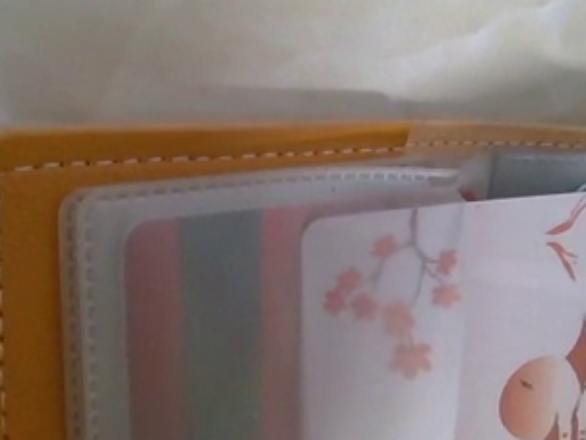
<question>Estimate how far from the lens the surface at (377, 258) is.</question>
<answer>I'd estimate 3.9in.</answer>
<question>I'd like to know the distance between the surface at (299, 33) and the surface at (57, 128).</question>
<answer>Just about 1.3in.</answer>
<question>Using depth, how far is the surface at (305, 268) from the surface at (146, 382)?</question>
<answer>About 0.9in apart.</answer>
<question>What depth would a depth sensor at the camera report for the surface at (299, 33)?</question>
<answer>Roughly 3.8in from the viewpoint.</answer>
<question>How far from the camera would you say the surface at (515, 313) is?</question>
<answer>It's 4.3in away.</answer>
